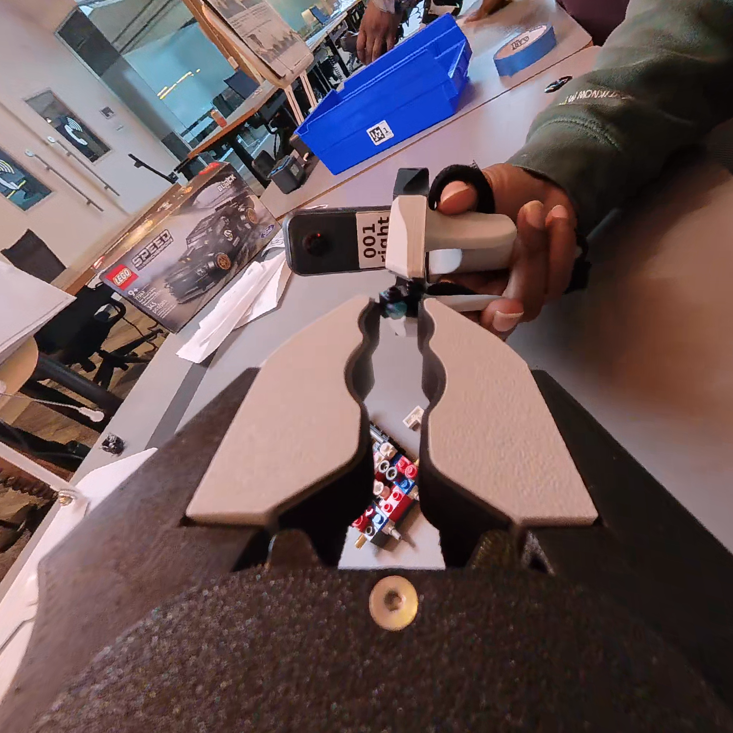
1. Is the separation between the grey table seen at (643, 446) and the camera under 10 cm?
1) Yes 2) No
2) No
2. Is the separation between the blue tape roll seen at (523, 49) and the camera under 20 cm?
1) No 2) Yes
1) No
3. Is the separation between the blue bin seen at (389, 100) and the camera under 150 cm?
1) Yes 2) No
1) Yes
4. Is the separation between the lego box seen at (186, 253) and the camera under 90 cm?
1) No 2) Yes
2) Yes
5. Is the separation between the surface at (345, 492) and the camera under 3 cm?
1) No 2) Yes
1) No
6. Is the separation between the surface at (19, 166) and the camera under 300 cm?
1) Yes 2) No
2) No
